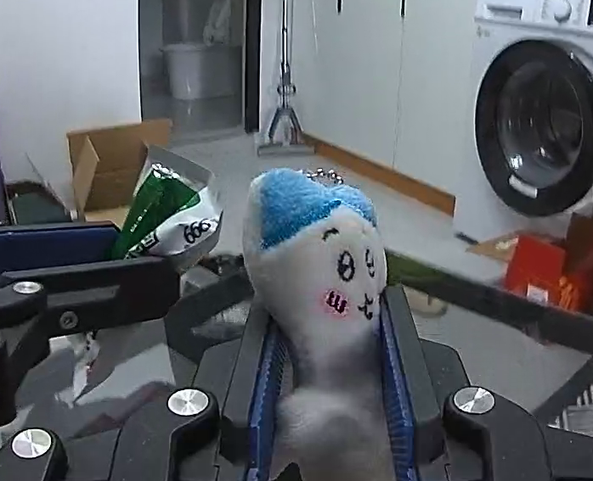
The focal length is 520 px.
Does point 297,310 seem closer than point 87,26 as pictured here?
Yes

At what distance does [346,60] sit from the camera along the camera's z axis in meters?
2.105

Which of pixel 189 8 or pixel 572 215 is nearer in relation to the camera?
pixel 572 215

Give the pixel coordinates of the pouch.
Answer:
[170,207]

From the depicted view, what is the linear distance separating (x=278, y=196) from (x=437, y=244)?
62.90 inches

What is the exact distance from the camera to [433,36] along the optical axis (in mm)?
1656

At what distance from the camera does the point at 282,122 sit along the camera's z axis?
2.473 meters

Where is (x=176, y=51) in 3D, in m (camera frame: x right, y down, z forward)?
(-0.576, -0.875, 2.292)

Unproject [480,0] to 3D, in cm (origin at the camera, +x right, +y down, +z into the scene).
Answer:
(54.3, -70.3, 135.5)

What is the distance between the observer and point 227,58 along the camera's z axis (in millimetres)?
2414

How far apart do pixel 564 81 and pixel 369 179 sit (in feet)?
3.484

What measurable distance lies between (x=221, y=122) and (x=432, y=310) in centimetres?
216.7

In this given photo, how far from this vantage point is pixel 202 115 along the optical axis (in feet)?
8.207

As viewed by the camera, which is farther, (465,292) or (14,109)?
(14,109)

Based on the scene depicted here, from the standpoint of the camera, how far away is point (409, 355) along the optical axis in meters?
0.091

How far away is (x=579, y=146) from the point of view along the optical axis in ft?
3.758

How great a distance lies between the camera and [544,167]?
1302mm

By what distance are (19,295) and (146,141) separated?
4.840 feet

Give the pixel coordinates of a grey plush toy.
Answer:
(331, 292)
